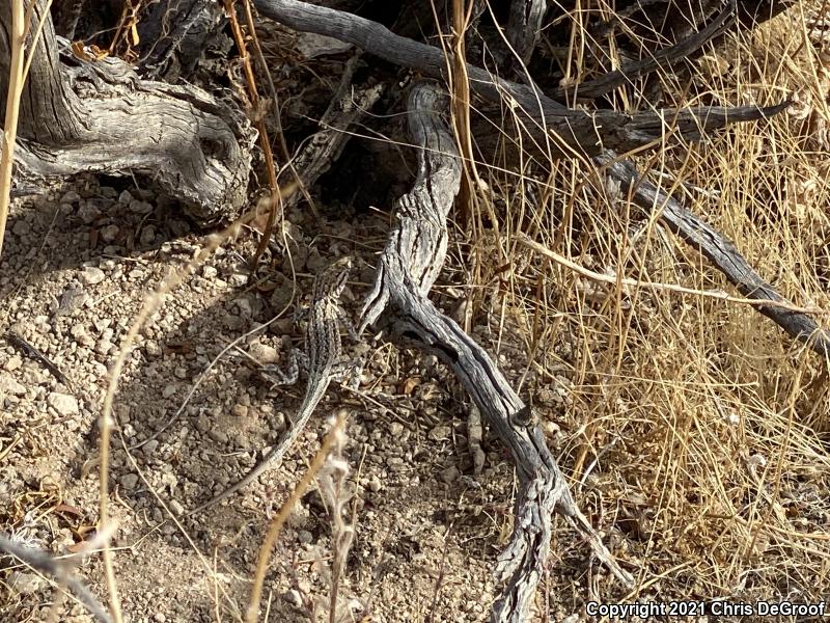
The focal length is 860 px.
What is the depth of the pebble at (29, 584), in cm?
208.2
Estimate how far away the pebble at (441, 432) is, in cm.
250.2
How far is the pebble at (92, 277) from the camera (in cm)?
258.2
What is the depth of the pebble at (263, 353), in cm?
260.7
